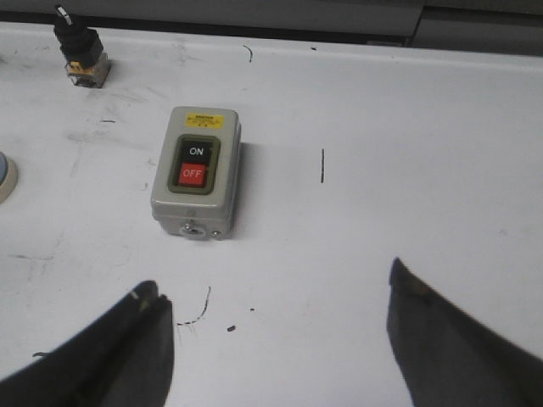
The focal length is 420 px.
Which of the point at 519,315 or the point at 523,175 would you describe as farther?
the point at 523,175

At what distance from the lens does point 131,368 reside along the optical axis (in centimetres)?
9.0

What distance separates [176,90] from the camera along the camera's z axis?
42.3 centimetres

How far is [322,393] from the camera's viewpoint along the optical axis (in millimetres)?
282

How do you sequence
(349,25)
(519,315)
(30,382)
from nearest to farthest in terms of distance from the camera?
(30,382) → (519,315) → (349,25)

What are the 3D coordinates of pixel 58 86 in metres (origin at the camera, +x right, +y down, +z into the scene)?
(-0.211, -0.108, 0.423)

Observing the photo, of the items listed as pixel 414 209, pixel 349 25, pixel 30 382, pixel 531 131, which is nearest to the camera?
pixel 30 382

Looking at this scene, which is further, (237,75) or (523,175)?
(237,75)

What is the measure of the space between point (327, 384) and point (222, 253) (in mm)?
122

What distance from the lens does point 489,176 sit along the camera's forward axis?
37.5 centimetres

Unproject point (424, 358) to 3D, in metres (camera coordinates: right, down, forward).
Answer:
(0.034, 0.036, 0.092)

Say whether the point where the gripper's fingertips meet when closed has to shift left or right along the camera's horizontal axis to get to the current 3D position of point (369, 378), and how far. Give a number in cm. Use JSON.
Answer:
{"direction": "right", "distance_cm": 6.5}

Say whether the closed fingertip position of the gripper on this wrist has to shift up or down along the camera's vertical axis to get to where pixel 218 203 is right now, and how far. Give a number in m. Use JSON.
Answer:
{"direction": "up", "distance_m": 0.025}

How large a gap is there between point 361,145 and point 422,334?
312 millimetres

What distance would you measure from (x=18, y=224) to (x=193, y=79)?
0.687 ft

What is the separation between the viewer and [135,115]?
0.405m

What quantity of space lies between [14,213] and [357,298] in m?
0.286

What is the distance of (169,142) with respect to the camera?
32.6 centimetres

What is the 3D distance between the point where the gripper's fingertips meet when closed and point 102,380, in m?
0.052

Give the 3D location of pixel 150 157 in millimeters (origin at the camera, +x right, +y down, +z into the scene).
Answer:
(-108, -33, 380)

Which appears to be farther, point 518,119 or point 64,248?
point 518,119

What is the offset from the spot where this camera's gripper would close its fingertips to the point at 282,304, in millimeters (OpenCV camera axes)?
(7, 51, 196)

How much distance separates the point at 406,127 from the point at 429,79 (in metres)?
0.074

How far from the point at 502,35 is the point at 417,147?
0.173 m

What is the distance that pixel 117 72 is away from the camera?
1.423 feet

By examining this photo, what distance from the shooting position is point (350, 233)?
13.52 inches

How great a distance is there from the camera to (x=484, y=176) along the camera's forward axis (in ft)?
1.229
